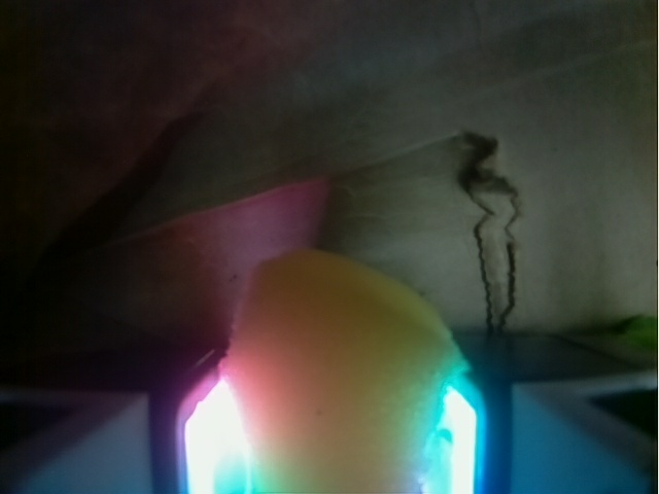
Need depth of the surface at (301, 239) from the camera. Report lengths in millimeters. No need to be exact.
70 mm
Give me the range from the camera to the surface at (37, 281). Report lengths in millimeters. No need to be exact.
70 mm
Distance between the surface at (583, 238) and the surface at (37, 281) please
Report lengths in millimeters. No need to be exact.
116 mm
